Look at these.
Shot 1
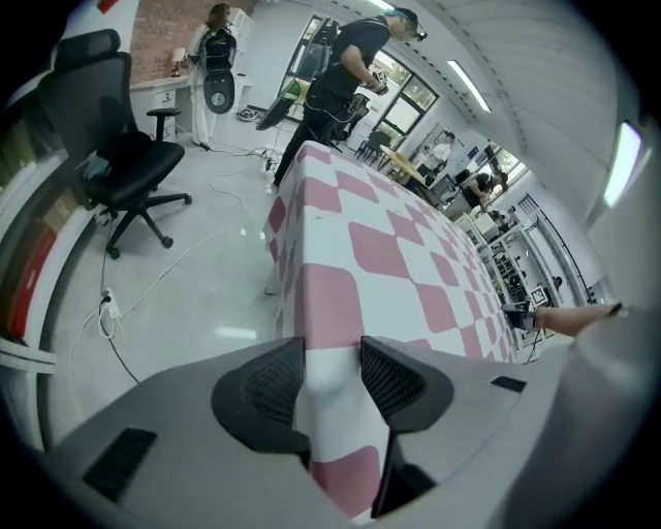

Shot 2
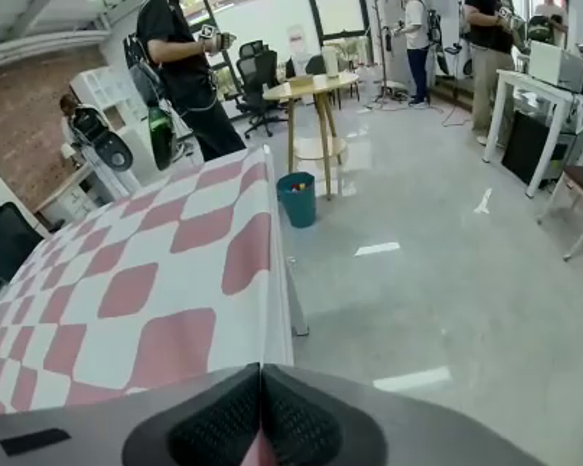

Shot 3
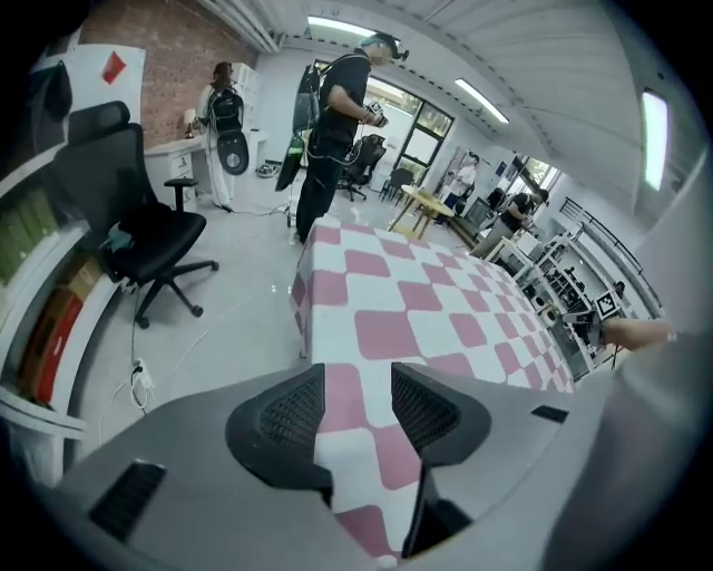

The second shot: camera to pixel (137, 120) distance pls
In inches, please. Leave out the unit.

138.9

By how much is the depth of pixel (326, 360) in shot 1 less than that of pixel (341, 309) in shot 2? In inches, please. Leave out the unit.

38.0

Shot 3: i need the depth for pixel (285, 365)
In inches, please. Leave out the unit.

36.5

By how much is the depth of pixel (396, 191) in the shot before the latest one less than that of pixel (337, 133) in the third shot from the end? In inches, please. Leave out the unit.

28.0

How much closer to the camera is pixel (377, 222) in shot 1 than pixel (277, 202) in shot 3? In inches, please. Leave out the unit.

76.3

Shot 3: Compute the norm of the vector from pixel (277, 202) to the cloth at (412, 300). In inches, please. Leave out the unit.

100.7

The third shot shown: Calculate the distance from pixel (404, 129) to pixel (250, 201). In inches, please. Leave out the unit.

170.5

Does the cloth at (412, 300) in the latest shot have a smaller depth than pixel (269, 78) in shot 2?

yep

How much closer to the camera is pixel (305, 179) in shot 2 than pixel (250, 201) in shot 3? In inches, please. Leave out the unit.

22.9

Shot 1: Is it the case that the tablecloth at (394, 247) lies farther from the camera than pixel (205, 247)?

nope

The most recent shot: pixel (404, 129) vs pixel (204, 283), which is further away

pixel (404, 129)

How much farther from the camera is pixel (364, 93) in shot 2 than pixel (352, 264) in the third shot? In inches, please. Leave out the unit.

138.9

